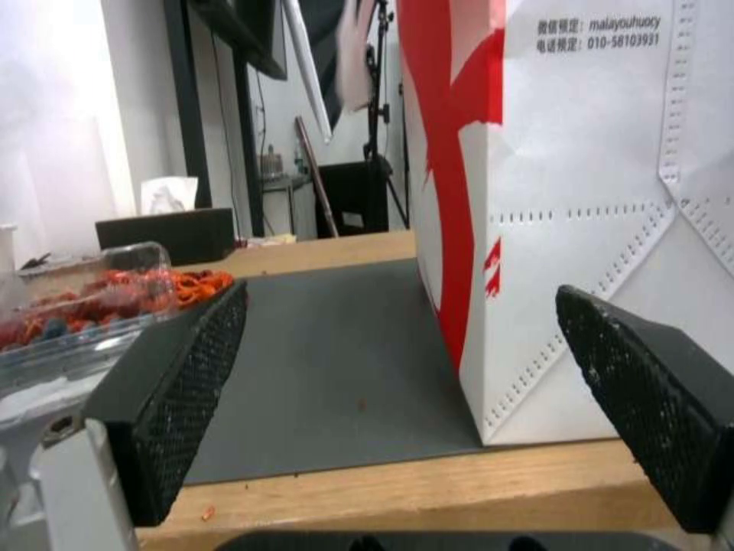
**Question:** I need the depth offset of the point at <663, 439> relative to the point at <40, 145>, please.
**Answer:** about -683 millimeters

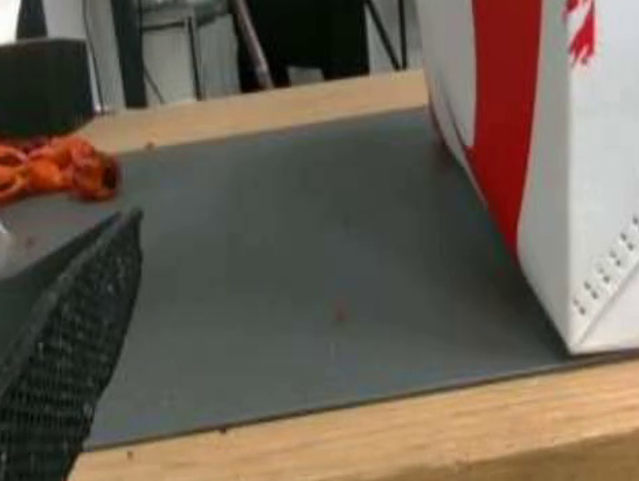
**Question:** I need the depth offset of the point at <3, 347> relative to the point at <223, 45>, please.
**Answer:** about -2279 millimeters

